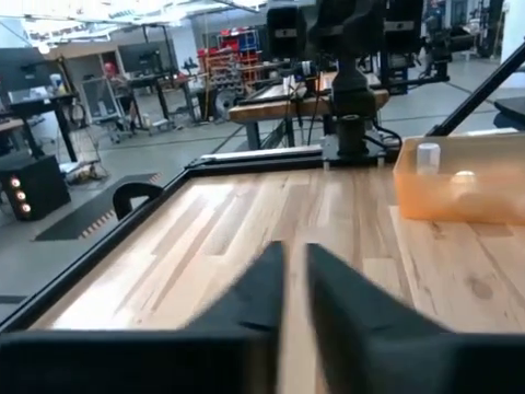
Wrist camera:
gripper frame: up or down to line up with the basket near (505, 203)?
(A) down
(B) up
(A) down
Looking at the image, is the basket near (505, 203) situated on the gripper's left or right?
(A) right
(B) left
(A) right
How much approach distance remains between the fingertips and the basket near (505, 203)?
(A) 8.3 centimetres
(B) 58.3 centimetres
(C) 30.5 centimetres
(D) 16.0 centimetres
(C) 30.5 centimetres
